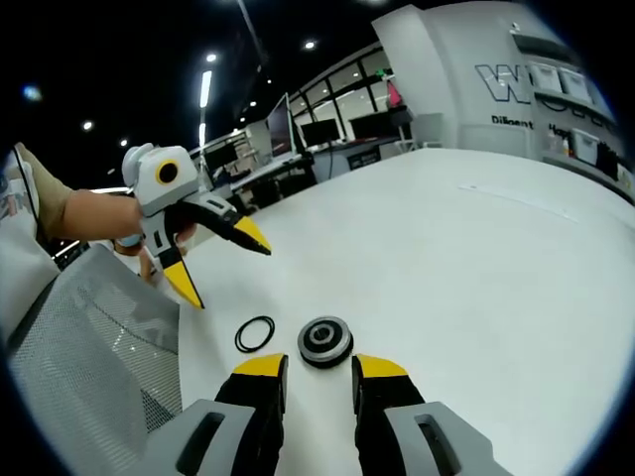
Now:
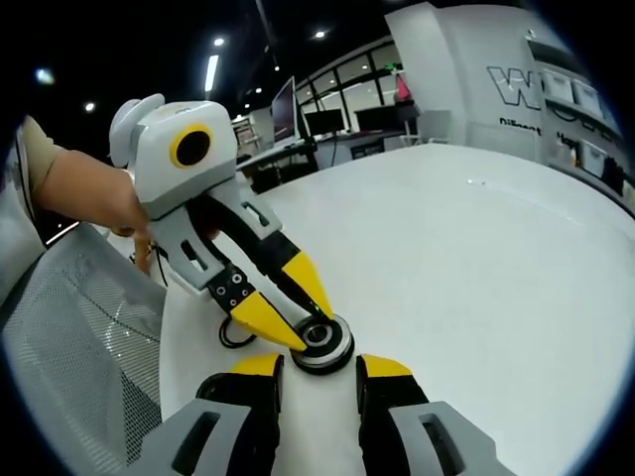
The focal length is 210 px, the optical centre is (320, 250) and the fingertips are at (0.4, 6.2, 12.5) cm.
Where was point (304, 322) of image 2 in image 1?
[310, 324]
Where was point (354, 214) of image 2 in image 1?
[352, 226]
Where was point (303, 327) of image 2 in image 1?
[309, 328]
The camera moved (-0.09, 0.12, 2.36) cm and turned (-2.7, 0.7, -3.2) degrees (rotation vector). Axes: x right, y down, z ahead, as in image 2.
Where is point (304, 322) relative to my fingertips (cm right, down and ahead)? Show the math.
Same point in image 1: (310, 324)
Lens distortion: too large to triangulate
Estimated depth ≈ 13.8 cm
Right of the camera ≈ -1.1 cm
Down from the camera ≈ 4.9 cm
Offset = (right, down, depth) − fingertips = (-1.1, 4.9, 13.8) − (0.4, 6.2, 12.5) = (-1.5, -1.3, 1.3) cm
Would the fingertips close on that exact spot? maybe
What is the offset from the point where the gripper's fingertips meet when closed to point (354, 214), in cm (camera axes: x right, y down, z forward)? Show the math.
Same point in image 1: (352, 226)
Lens distortion: small
Corrected for the turn = (352, 226) rotated by (2.7, -0.7, 3.2) degrees = (351, 218)
Disparity in y = 218 − 214 = 4 px, too small to triangulate
Estimated depth ≈ 31.2 cm
Right of the camera ≈ 5.2 cm
Down from the camera ≈ -5.5 cm
Offset = (right, down, depth) − fingertips = (5.2, -5.5, 31.2) − (0.4, 6.2, 12.5) = (4.8, -11.7, 18.7) cm
Would the fingertips close on that exact spot? no
